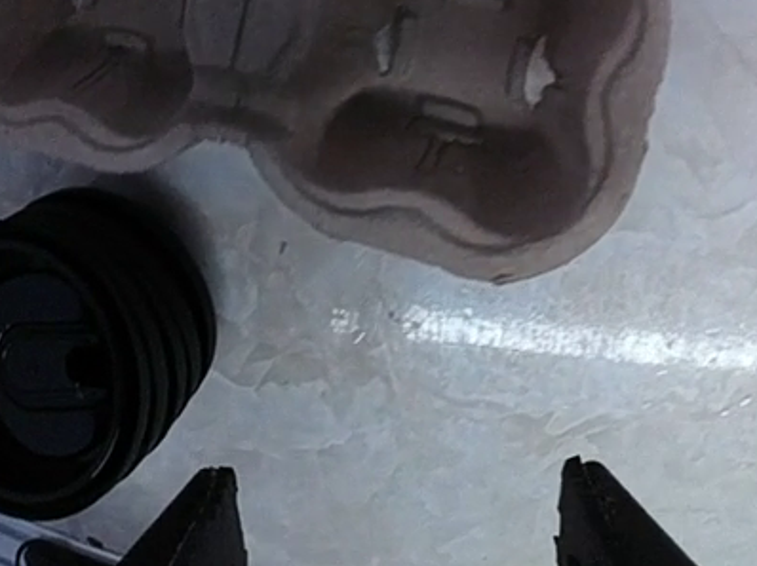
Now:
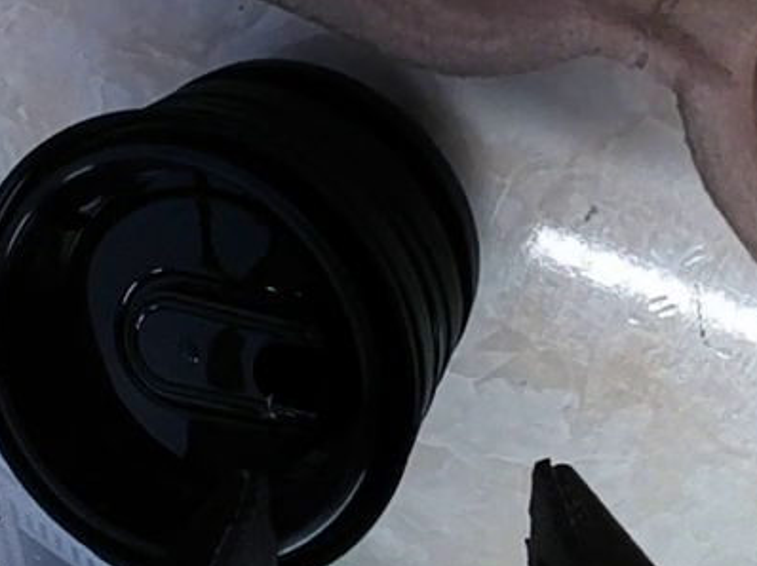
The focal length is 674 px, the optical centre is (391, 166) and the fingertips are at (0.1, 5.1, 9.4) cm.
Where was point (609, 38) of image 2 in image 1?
[205, 128]
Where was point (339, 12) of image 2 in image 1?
[71, 151]
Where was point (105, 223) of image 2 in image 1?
out of view
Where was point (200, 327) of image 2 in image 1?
[36, 352]
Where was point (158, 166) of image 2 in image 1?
out of view
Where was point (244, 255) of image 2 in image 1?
[49, 301]
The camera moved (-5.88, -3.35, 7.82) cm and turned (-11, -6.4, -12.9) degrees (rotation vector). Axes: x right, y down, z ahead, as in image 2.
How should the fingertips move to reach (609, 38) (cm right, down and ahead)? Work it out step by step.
In image 1: (205, 128)
Lens distortion: small
Corrected for the turn = (205, 128) rotated by (11, 6.4, 12.9) degrees = (306, -35)
Parallax in x = 306 - 609 = -303 px
Pixels from centre = 306 - 391 = -85 px
Depth = (focal length × move right - pixels from centre × move ahead) / parallax = (674 × (-5.88) - (-85) × 7.82) / (-303) = (-3963.12 - (-664.7)) / (-303) = -3298.42 / (-303) = 10.9 cm
Right of the camera ≈ 3.7 cm
Down from the camera ≈ -2.2 cm
From the fingertips = (right, down, depth) - fingertips = (3.7, -2.2, 10.9) - (0.1, 5.1, 9.4) = (3.6, -7.3, 1.5) cm
Between the fingers? no
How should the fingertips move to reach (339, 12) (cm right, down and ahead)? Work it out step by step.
In image 1: (71, 151)
Lens distortion: too large to triangulate
Depth ≈ 11.0 cm
Right of the camera = (x - centre x) × depth / focal length = (339 - 391) × 11.0 / 674 = -0.8 cm
Down from the camera = (y - centre y) × depth / focal length = (12 - 166) × 11.0 / 674 = -2.5 cm
From the fingertips = (right, down, depth) - fingertips = (-0.8, -2.5, 11.0) - (0.1, 5.1, 9.4) = (-0.9, -7.6, 1.6) cm
Between the fingers? no
